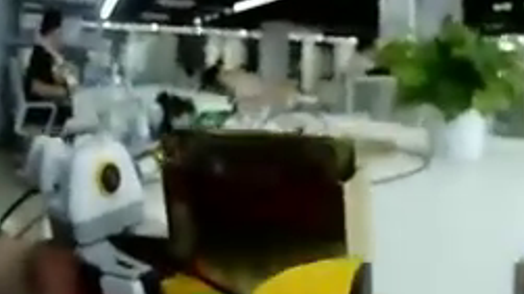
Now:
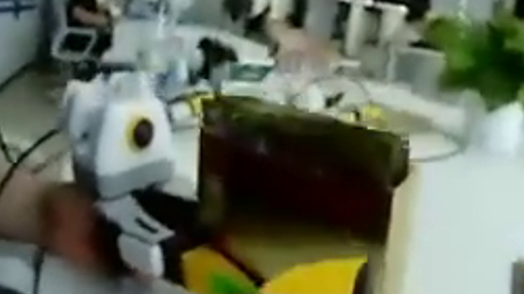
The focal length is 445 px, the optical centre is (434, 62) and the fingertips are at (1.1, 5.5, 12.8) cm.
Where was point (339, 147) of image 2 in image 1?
[291, 154]
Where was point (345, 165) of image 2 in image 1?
[299, 171]
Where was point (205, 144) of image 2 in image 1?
[168, 177]
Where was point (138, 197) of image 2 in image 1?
[114, 240]
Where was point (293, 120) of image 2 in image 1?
[246, 137]
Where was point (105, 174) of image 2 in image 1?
[80, 221]
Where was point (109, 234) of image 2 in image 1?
[91, 277]
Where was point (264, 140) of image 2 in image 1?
[219, 158]
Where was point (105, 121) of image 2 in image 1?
[73, 171]
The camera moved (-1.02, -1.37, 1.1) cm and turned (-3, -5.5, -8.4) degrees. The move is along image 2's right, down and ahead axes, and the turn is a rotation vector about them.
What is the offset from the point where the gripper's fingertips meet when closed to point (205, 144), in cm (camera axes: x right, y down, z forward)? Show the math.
In image 1: (168, 177)
Lens distortion: large, but it mostly cancels out here
Corrected for the turn = (168, 177) rotated by (3, 5.5, 8.4) degrees = (214, 113)
Shift in y = 113 − 144 = -31 px
Pixels from centre = 113 − 62 = 51 px
Depth = (focal length × move down − pixels from centre × move ahead) ÷ shift = (445 × (-1.37) − 51 × 1.1) ÷ (-31) = (-609.65 − 56.1) ÷ (-31) = -665.75 ÷ (-31) = 21.5 cm
Right of the camera ≈ -12.5 cm
Down from the camera ≈ 4.5 cm
Offset = (right, down, depth) − fingertips = (-12.5, 4.5, 21.5) − (1.1, 5.5, 12.8) = (-13.6, -1.0, 8.7) cm
Between the fingers? no
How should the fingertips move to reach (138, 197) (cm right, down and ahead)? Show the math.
In image 1: (114, 240)
Lens distortion: too large to triangulate
Depth by eye ≈ 25.4 cm
Right of the camera ≈ -21.1 cm
Down from the camera ≈ 9.6 cm
Offset = (right, down, depth) − fingertips = (-21.1, 9.6, 25.4) − (1.1, 5.5, 12.8) = (-22.2, 4.1, 12.6) cm
Between the fingers? no
